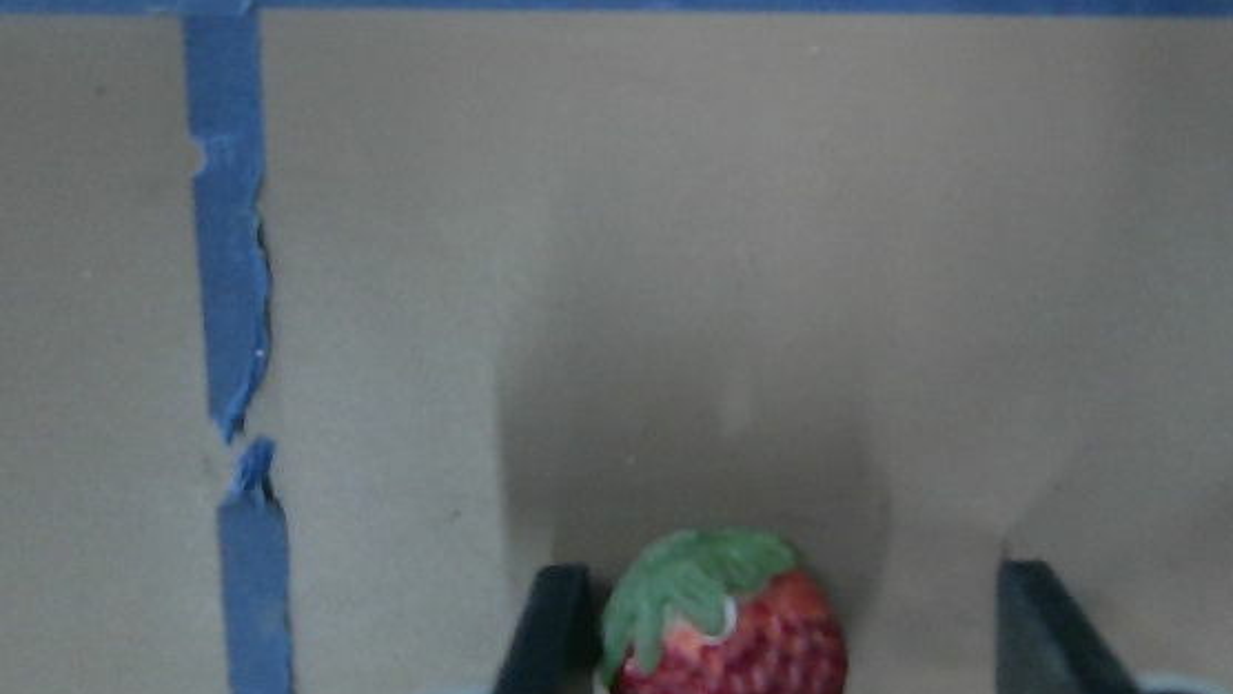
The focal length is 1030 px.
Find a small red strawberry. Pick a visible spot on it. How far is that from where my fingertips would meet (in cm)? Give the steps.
Where the fingertips would meet: pixel (790, 615), depth ≈ 16.0 cm
Small red strawberry: pixel (721, 635), depth ≈ 12.4 cm
Forward = object depth - fingertip depth = 12.4 - 16.0 = -3.6 cm
Right of the fingertips ≈ -1.1 cm
Down from the fingertips ≈ -1.1 cm
Straight-line distance = √(forward² + right² + down²) = √((-3.6)² + (-1.1)² + (-1.1)²) = 3.9 cm
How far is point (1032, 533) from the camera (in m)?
0.149
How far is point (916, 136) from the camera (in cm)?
13.8
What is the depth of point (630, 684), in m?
0.128
